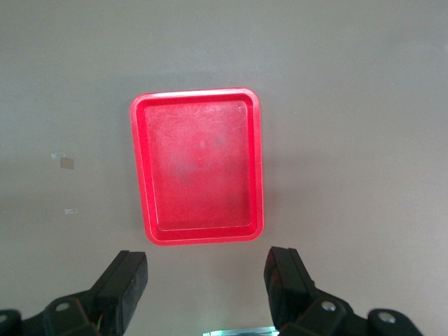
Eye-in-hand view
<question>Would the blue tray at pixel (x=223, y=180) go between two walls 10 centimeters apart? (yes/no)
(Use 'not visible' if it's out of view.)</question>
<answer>not visible</answer>
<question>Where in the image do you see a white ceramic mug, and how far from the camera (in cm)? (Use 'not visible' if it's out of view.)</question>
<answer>not visible</answer>
